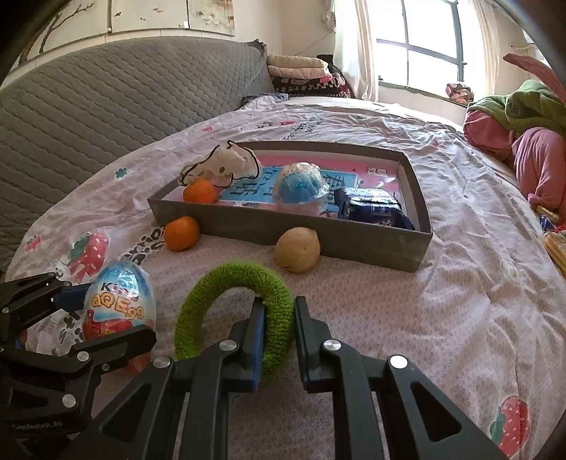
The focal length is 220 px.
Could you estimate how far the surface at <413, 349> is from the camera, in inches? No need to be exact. 4 in.
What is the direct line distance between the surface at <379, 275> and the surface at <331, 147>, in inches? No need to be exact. 10 in.
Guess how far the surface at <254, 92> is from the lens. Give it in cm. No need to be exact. 126 cm.
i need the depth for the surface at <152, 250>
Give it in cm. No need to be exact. 19 cm.
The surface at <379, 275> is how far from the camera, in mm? 151 mm.
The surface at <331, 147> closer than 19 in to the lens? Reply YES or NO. YES.
